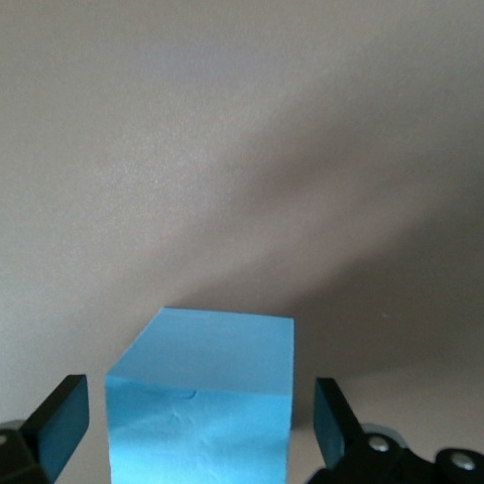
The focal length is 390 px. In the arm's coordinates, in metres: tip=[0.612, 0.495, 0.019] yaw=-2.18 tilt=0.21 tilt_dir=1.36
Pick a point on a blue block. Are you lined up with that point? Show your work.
Blue block: pixel (200, 409)
Going straight down, the gripper lands at: (204, 385)
Offset right in the picture ~ 0.009 m
Offset up in the picture ~ 0.016 m (measured parallel to the ground, though from here the point appears below the landing spot)
Picture right, in the arm's axes = (cos(yaw), sin(yaw)) = (cos(-2.18), sin(-2.18)) = (-0.572, -0.820)
Picture up, in the arm's axes = (-sin(yaw), cos(yaw)) = (0.820, -0.572)
Move = offset right * picture right + offset up * picture up = 0.009 * (-0.572, -0.820) + 0.016 * (0.820, -0.572) = (0.008, -0.017) m
New position = tip + move = (0.612, 0.495) + (0.008, -0.017) = (0.620, 0.478) m
Length of the move = sqrt(0.008**2 + (-0.017)**2) = 0.019 m
Lined up (within 0.02 m)? 0.019 < 0.02, so yes
